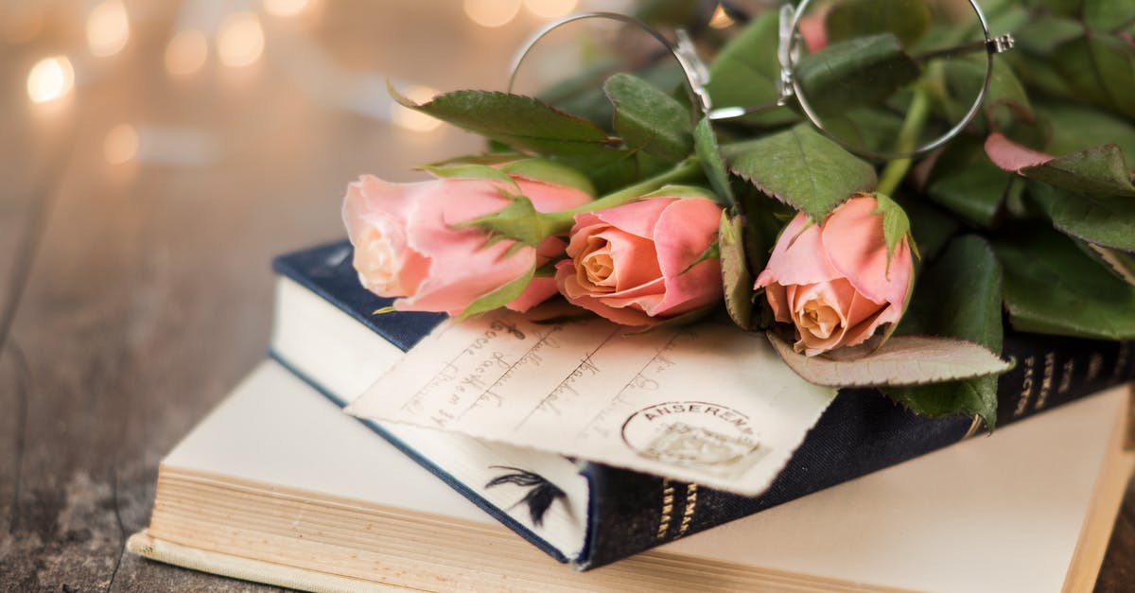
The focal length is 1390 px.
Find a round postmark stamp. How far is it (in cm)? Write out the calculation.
Position in the image: (693, 436)
Opposite edges: (622, 427), (764, 447)
Apparent size = sqrt((764 - 622)^2 + (447 - 427)^2) = 143 px
Physical size ≈ 2.9 cm
Depth = focal length * physical size / apparent size = 1390 * 2.9 / 143 = 28.2 cm
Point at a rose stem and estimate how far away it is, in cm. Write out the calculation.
Position in the image: (623, 196)
Opposite edges: (547, 226), (700, 165)
Apparent size = sqrt((700 - 547)^2 + (226 - 165)^2) = 165 px
Physical size ≈ 3.7 cm
Depth = focal length * physical size / apparent size = 1390 * 3.7 / 165 = 31.2 cm
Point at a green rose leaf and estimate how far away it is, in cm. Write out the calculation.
Position in the image: (895, 363)
Opposite edges: (788, 363), (1010, 363)
Apparent size = 1010 - 788 = 222 px
Physical size ≈ 4.7 cm
Depth = focal length * physical size / apparent size = 1390 * 4.7 / 222 = 29.4 cm
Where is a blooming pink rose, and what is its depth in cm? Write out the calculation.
Position in the image: (441, 248)
Opposite edges: (347, 235), (563, 243)
Apparent size = sqrt((563 - 347)^2 + (243 - 235)^2) = 216 px
Physical size ≈ 4.5 cm
Depth = focal length * physical size / apparent size = 1390 * 4.5 / 216 = 29.0 cm
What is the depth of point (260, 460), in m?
0.32
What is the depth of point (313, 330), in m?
0.36
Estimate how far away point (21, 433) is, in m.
0.37
